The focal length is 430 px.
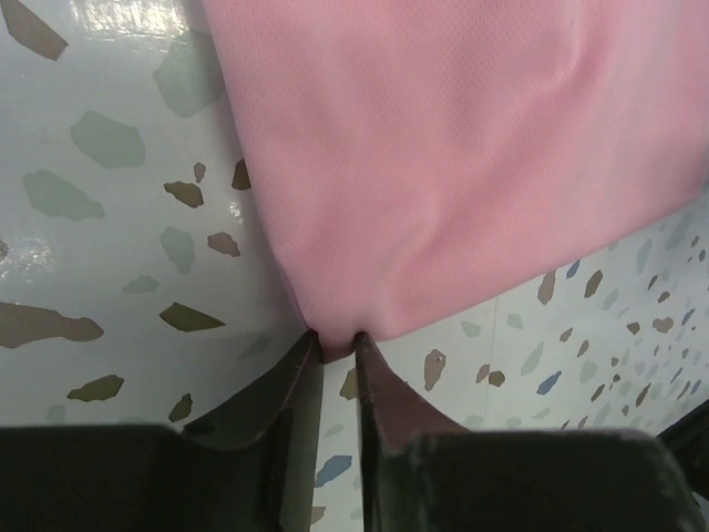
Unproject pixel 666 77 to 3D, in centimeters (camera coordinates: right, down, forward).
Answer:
(12.5, -7.9, 17.5)

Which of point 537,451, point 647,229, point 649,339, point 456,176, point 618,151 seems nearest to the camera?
point 537,451

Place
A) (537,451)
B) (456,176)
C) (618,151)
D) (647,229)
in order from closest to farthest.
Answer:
(537,451), (456,176), (618,151), (647,229)

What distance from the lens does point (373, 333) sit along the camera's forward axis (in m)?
0.152

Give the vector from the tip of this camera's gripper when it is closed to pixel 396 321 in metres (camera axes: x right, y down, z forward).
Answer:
(0.020, -0.006, 0.007)

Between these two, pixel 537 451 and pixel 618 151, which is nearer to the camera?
pixel 537 451

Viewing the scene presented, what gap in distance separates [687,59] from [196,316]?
21.9 cm

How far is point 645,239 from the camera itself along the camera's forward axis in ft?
0.792

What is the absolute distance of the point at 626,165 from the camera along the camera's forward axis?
18.4cm

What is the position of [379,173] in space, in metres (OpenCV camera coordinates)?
(0.005, -0.029, 0.130)

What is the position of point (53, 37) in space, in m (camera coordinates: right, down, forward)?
(-0.065, -0.049, 0.091)

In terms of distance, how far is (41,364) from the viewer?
0.364 feet

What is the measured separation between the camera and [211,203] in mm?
118

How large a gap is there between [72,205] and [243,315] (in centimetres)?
5.4

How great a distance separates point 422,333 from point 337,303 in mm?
53

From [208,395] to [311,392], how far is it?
46 mm

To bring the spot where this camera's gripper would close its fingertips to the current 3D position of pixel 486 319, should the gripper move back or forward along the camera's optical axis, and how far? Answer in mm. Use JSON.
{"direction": "forward", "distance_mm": 47}

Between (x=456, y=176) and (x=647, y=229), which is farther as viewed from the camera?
(x=647, y=229)

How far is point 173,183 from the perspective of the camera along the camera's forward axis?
0.112 m

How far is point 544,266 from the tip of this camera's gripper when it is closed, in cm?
10.0

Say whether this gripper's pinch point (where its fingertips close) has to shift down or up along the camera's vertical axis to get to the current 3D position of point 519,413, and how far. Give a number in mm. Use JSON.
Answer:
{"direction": "down", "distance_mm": 55}

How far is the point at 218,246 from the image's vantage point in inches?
4.86

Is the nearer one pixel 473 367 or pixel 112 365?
pixel 112 365

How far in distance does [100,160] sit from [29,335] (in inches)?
1.88

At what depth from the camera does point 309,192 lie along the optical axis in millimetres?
122

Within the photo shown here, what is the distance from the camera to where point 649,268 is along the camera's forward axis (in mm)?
255

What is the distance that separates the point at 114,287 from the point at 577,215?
0.171 meters
